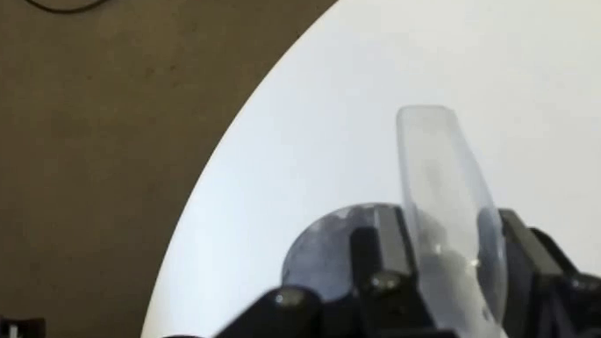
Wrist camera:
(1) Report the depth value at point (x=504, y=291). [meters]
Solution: 0.155 meters
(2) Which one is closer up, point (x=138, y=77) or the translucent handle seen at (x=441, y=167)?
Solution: The translucent handle seen at (x=441, y=167)
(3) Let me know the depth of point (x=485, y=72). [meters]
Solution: 0.481 meters
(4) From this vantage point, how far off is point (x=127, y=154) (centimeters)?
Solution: 139.3 centimeters
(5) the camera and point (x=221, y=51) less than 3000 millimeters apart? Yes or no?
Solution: Yes
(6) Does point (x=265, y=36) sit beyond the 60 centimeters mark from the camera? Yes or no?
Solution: Yes
